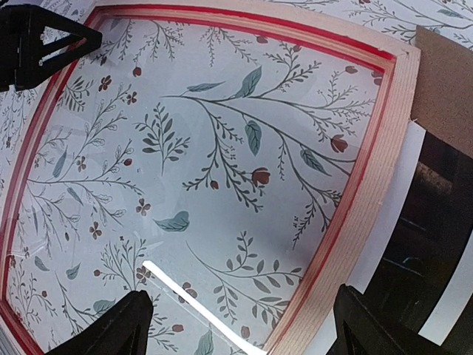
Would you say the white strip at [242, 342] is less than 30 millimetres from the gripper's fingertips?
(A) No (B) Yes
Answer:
A
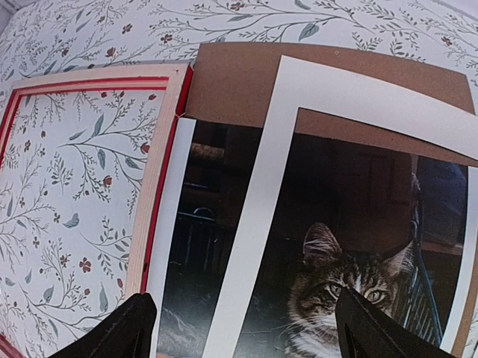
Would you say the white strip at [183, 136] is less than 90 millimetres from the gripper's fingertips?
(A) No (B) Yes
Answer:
A
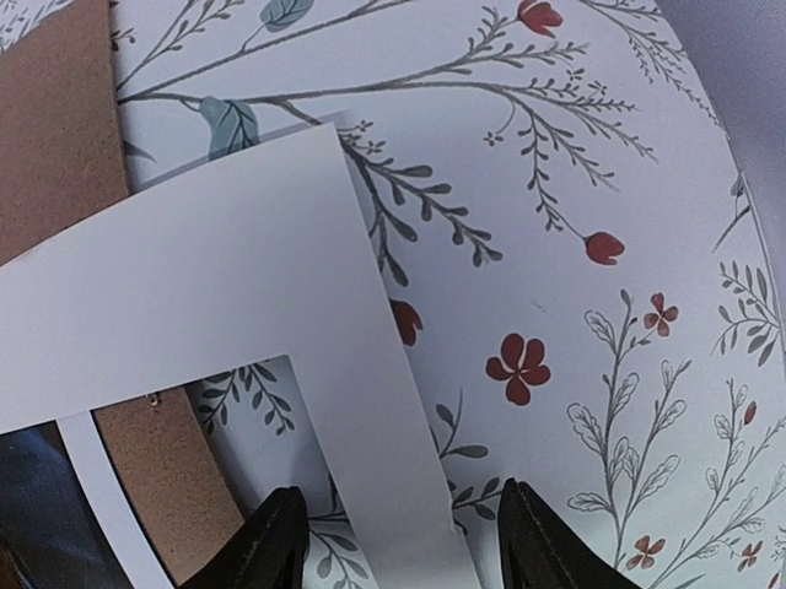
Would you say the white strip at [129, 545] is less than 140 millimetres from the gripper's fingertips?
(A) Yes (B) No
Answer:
A
